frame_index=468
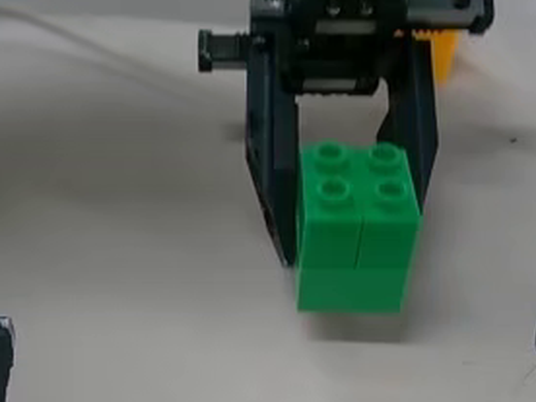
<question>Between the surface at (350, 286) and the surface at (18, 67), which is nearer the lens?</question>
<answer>The surface at (350, 286).</answer>
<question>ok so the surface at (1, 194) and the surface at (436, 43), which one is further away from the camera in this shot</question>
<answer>The surface at (436, 43).</answer>
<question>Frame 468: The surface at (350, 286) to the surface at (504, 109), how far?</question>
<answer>About 14.0 cm.</answer>
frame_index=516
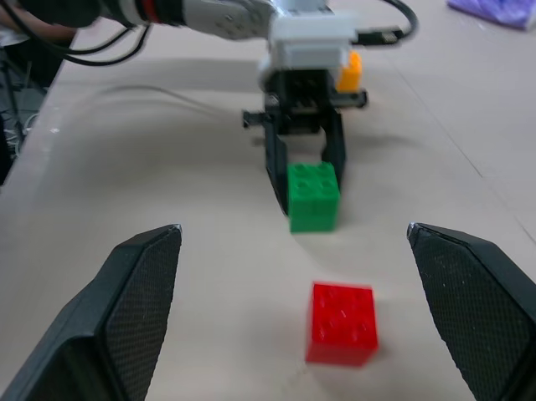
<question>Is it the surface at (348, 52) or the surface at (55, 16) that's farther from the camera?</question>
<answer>The surface at (55, 16).</answer>
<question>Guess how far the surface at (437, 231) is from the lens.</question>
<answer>About 8.8 cm.</answer>
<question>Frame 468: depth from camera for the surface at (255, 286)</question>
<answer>About 24.8 cm.</answer>
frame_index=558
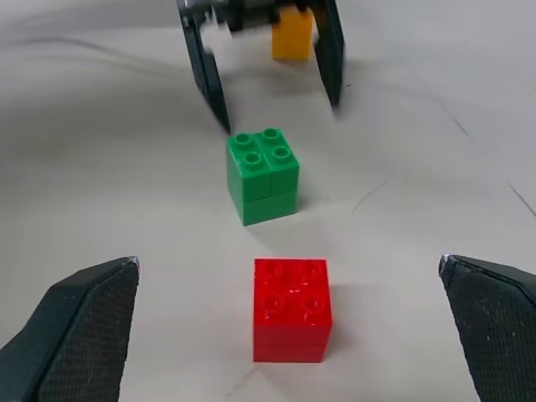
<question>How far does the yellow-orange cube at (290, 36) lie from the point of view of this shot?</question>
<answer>About 33.8 cm.</answer>
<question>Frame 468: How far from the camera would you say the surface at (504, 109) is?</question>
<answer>About 33.1 cm.</answer>
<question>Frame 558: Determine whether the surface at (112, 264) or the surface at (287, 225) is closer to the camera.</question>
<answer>The surface at (112, 264).</answer>
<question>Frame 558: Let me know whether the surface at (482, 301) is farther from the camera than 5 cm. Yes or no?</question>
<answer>Yes.</answer>
